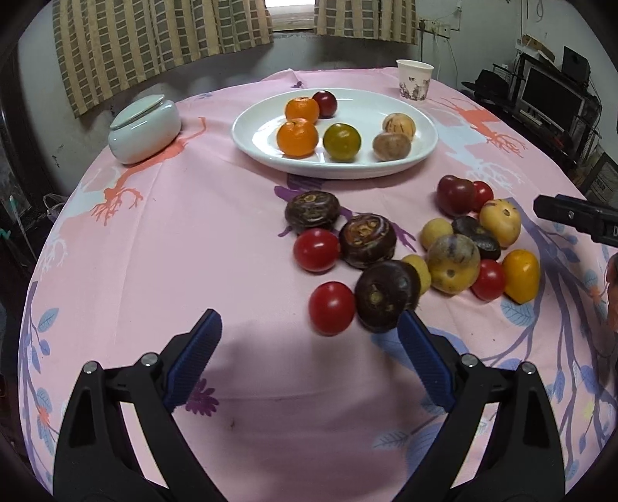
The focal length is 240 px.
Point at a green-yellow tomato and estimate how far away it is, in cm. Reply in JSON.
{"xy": [342, 142], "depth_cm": 21.5}
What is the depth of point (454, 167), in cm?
24.0
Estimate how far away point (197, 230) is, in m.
0.193
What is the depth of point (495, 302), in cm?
13.8
